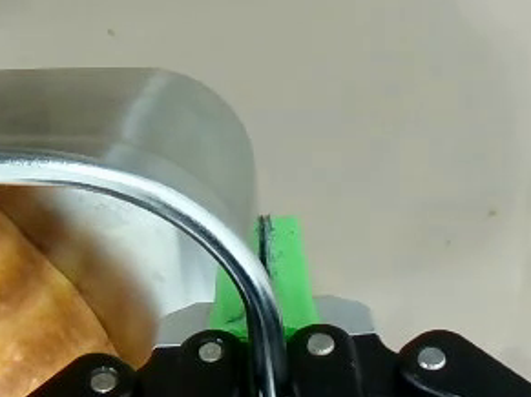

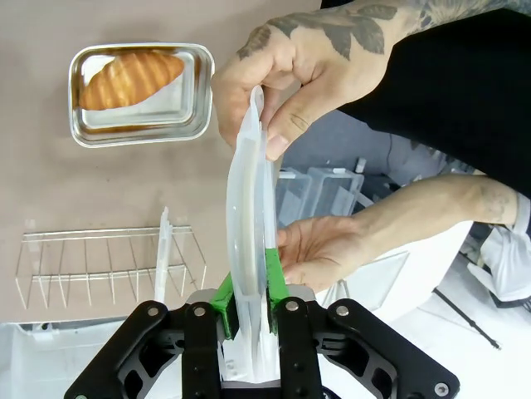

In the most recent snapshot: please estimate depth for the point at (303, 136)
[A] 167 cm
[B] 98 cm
[A]
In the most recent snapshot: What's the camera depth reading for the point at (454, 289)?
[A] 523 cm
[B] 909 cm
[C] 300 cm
[C]
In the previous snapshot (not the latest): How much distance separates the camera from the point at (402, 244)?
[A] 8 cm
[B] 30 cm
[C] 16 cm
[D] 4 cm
[B]
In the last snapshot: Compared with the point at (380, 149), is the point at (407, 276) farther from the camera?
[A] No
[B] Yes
[A]
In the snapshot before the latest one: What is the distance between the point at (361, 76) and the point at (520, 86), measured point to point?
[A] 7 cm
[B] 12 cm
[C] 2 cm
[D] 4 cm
[A]
